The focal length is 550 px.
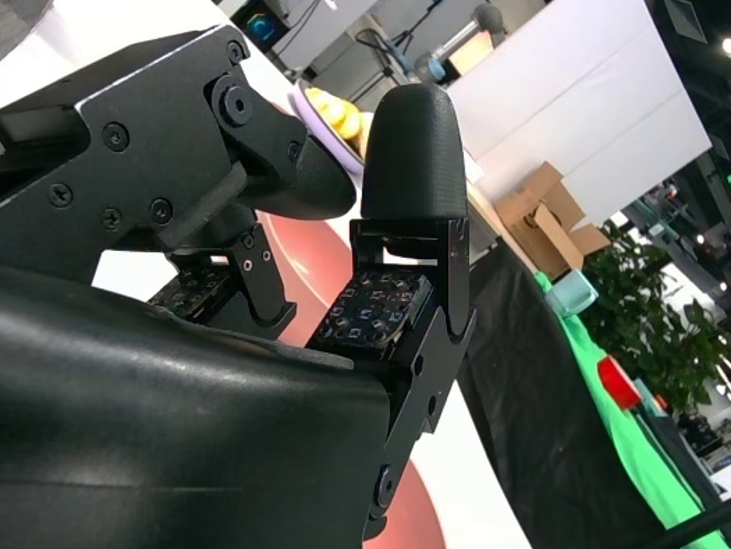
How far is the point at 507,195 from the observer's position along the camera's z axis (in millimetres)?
2405

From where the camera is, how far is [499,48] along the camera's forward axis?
2.09 m

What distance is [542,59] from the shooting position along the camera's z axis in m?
2.12

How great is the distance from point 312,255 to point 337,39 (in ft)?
9.39

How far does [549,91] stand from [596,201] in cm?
59.4

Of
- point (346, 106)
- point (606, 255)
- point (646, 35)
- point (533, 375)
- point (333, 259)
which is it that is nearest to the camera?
point (333, 259)

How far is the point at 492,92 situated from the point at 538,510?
1.74 m

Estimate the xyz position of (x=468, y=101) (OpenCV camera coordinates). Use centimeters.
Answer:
(41.7, -70.2, 218.5)

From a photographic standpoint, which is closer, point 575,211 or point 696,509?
point 696,509

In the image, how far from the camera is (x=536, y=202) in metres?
2.20

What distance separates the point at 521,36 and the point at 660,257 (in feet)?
8.10

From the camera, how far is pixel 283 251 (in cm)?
41.9

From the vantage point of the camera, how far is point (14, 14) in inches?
67.17

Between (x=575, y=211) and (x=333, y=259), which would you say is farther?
(x=575, y=211)

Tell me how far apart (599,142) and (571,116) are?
0.19m

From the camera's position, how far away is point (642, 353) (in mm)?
3598

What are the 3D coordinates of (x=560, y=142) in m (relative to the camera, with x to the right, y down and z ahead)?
(0.841, -0.568, 2.307)

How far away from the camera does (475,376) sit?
1074 millimetres

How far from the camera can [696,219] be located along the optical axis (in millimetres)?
4213

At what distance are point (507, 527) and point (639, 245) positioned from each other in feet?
12.81

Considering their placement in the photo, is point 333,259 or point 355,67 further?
point 355,67

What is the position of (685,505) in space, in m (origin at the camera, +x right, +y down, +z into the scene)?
(0.484, 0.349, 0.801)

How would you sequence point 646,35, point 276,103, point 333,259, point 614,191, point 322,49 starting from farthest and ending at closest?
point 322,49
point 614,191
point 646,35
point 276,103
point 333,259
